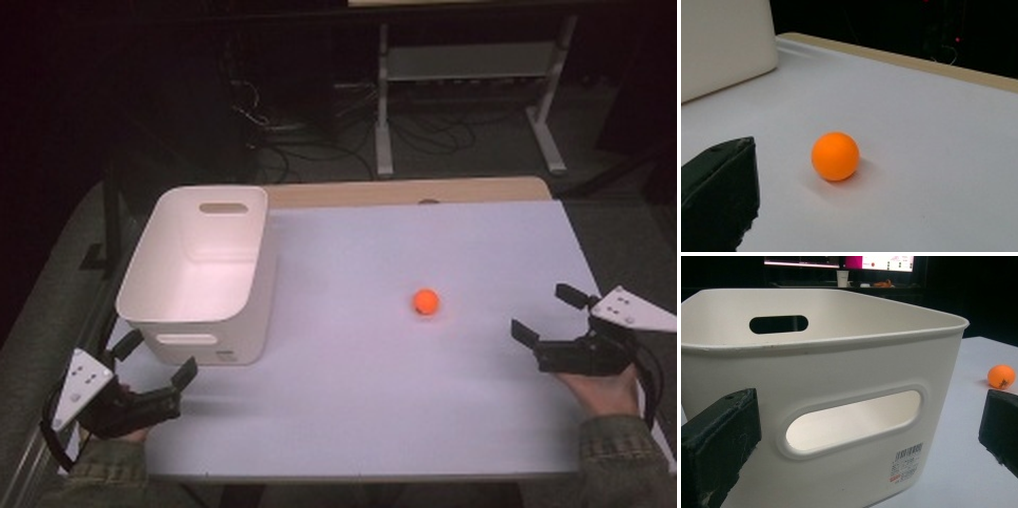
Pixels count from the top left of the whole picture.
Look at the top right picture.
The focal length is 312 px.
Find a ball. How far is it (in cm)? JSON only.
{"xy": [835, 158], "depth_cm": 24.4}
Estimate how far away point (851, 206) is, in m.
0.235
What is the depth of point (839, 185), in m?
0.256
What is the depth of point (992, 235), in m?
0.206
